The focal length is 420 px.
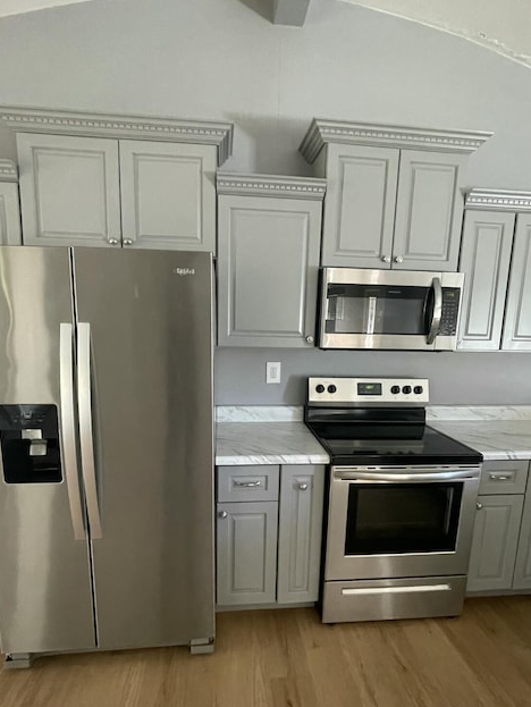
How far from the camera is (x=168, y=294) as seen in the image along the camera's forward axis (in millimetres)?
1624

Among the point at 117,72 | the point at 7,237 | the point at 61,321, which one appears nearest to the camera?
the point at 61,321

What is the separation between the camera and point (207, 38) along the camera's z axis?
238 cm

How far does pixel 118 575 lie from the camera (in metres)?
1.73

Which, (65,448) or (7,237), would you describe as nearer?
(65,448)

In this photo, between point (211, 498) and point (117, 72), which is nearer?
point (211, 498)

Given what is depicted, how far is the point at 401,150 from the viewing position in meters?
2.15

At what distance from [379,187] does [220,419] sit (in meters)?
1.51

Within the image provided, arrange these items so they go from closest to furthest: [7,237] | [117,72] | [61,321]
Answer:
[61,321], [7,237], [117,72]

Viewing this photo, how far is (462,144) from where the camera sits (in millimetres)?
2179

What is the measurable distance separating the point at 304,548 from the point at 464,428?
1.25m

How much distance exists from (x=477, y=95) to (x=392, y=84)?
1.75ft

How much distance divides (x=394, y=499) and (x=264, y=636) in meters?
0.94

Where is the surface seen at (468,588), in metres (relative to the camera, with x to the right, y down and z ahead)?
(1.11, 1.30, 2.21)

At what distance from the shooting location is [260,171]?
245cm

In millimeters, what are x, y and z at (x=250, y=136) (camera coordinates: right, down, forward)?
(-89, -1196, 2436)

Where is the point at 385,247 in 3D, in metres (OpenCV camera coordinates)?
(0.61, -0.53, 2.20)

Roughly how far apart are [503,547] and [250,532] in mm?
1396

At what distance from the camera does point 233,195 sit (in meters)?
2.08

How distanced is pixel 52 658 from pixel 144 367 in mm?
1476

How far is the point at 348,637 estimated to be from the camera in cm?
198

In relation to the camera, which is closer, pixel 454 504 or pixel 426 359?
pixel 454 504

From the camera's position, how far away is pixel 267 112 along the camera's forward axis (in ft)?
8.01
